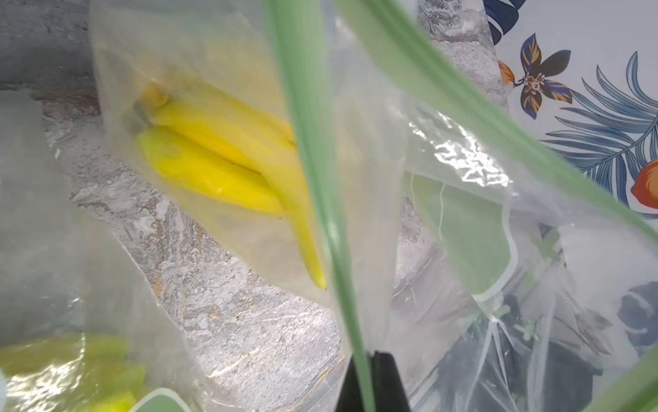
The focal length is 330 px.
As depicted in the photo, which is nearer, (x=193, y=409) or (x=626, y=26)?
(x=193, y=409)

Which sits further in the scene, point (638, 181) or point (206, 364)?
point (638, 181)

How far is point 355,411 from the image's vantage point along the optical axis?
2.90 inches

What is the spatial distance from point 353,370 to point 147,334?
0.221m

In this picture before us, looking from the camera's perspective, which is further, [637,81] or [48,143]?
[637,81]

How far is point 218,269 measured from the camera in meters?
0.284

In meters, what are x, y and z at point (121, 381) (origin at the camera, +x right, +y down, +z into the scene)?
(-0.112, 0.090, 0.206)

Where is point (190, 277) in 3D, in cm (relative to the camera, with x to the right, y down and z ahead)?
(-10.3, 5.0, 27.3)

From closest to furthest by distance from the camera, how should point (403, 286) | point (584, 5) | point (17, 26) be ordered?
point (17, 26) → point (403, 286) → point (584, 5)

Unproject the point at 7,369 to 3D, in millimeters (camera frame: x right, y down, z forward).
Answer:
(-125, 60, 153)

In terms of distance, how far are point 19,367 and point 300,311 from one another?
192mm

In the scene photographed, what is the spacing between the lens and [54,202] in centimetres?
23.7

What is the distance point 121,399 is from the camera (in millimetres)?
191

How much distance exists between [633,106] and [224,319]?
2.045 feet

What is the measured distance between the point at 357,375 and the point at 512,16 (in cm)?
67.9

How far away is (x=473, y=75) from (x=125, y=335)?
0.513 m

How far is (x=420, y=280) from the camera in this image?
398 mm

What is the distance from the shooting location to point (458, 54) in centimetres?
46.4

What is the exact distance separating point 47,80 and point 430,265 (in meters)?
0.383

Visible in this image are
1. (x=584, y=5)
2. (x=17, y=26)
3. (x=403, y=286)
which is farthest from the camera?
(x=584, y=5)

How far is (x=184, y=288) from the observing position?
0.890ft

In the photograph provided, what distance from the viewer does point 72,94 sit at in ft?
0.795

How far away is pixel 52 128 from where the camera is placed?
0.237 meters
